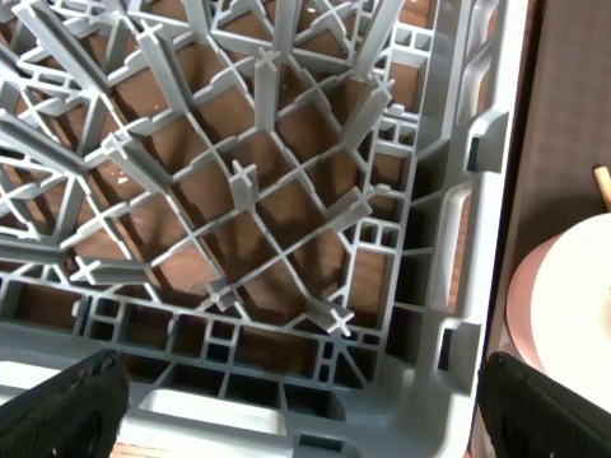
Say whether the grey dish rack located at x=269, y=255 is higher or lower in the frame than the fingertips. Higher
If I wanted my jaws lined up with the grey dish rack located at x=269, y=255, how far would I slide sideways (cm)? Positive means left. 1.8
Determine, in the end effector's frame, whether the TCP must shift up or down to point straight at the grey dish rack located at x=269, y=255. down
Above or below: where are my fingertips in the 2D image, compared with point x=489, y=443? Above
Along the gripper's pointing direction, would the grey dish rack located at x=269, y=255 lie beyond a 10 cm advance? Yes
